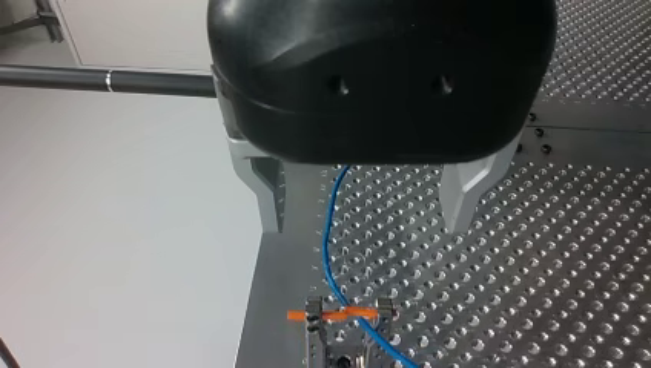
distance from camera to the spot at pixel 186,157 (centimetres)? Digits only.
141.7
distance from camera to the spot at pixel 183,241 (centimetres)? Digits only.
116.5
distance from camera to the spot at pixel 525,252 (centimetres)? Digits only.
40.3
